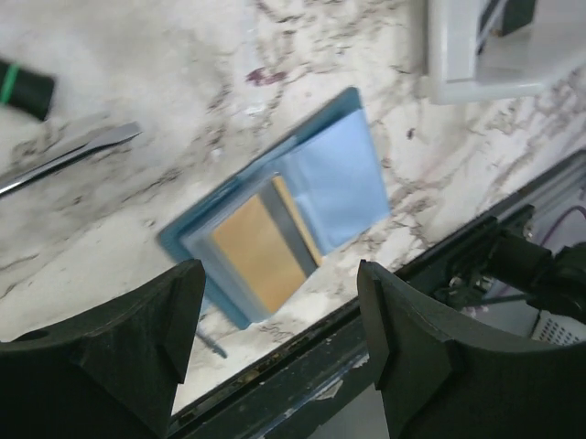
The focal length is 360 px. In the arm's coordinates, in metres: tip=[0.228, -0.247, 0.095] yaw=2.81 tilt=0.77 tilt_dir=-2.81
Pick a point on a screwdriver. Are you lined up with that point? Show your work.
Screwdriver: at (74, 151)
Where the gripper would land if lowered straight down: (209, 217)
Gap right in the image ≈ -0.056 m
Gap up in the image ≈ 0.046 m
Image right, in the arm's axes = (cos(yaw), sin(yaw)) = (cos(2.81), sin(2.81)) = (-0.946, 0.326)
Image up, in the arm's axes = (-sin(yaw), cos(yaw)) = (-0.326, -0.946)
Move = gap right × image right + gap up × image up = -0.056 × (-0.946, 0.326) + 0.046 × (-0.326, -0.946) = (0.038, -0.062) m
Goal = tip + move = (0.228, -0.247) + (0.038, -0.062) = (0.266, -0.309) m
Distance to move = √(0.038² + (-0.062)²) = 0.073 m
Lined up (within 0.02 m)? 0.073 ≥ 0.02, so no
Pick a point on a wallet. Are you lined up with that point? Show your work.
Wallet: at (316, 183)
Where the gripper would land if lowered straight down: (209, 217)
Gap right in the image ≈ 0.077 m
Gap up in the image ≈ 0.004 m
Image right, in the arm's axes = (cos(yaw), sin(yaw)) = (cos(2.81), sin(2.81)) = (-0.946, 0.326)
Image up, in the arm's axes = (-sin(yaw), cos(yaw)) = (-0.326, -0.946)
Move = gap right × image right + gap up × image up = 0.077 × (-0.946, 0.326) + 0.004 × (-0.326, -0.946) = (-0.074, 0.021) m
Goal = tip + move = (0.228, -0.247) + (-0.074, 0.021) = (0.154, -0.226) m
Distance to move = √((-0.074)² + 0.021²) = 0.077 m
Lined up (within 0.02 m)? 0.077 ≥ 0.02, so no
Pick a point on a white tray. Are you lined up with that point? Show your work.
White tray: at (449, 55)
Where the gripper would land if lowered straight down: (209, 217)
Gap right in the image ≈ 0.171 m
Gap up in the image ≈ 0.082 m
Image right, in the arm's axes = (cos(yaw), sin(yaw)) = (cos(2.81), sin(2.81)) = (-0.946, 0.326)
Image up, in the arm's axes = (-sin(yaw), cos(yaw)) = (-0.326, -0.946)
Move = gap right × image right + gap up × image up = 0.171 × (-0.946, 0.326) + 0.082 × (-0.326, -0.946) = (-0.188, -0.022) m
Goal = tip + move = (0.228, -0.247) + (-0.188, -0.022) = (0.040, -0.269) m
Distance to move = √((-0.188)² + (-0.022)²) = 0.189 m
Lined up (within 0.02 m)? 0.189 ≥ 0.02, so no
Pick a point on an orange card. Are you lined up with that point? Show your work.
Orange card: at (261, 251)
Where the gripper would land if lowered straight down: (209, 217)
Gap right in the image ≈ 0.031 m
Gap up in the image ≈ -0.032 m
Image right, in the arm's axes = (cos(yaw), sin(yaw)) = (cos(2.81), sin(2.81)) = (-0.946, 0.326)
Image up, in the arm's axes = (-sin(yaw), cos(yaw)) = (-0.326, -0.946)
Move = gap right × image right + gap up × image up = 0.031 × (-0.946, 0.326) + (-0.032) × (-0.326, -0.946) = (-0.019, 0.040) m
Goal = tip + move = (0.228, -0.247) + (-0.019, 0.040) = (0.209, -0.207) m
Distance to move = √((-0.019)² + 0.040²) = 0.044 m
Lined up (within 0.02 m)? 0.044 ≥ 0.02, so no
